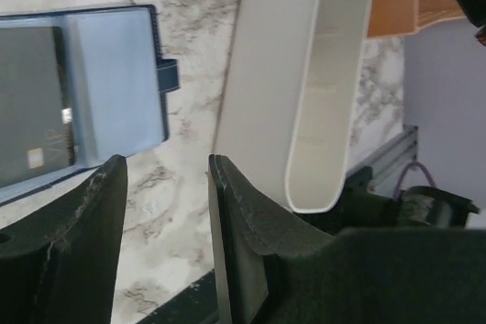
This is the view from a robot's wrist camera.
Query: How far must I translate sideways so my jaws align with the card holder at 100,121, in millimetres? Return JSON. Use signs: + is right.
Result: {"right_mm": -49}
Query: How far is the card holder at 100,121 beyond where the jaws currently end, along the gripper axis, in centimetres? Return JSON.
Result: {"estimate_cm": 7.8}
